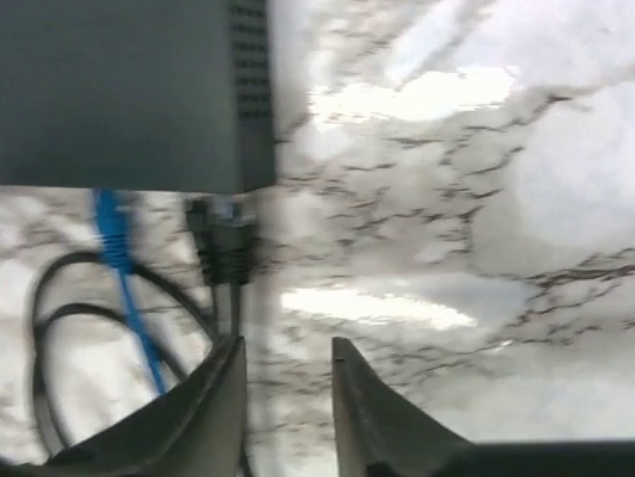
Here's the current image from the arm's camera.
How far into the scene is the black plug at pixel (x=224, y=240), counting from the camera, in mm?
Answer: 189 millimeters.
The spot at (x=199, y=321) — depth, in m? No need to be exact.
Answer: 0.22 meters.
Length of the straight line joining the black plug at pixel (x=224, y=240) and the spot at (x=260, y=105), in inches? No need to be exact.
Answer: 2 inches.
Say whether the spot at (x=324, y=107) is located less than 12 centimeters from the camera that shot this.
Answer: No.
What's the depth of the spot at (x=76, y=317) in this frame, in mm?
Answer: 263 millimeters.
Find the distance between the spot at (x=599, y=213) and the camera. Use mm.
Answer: 150 millimeters.
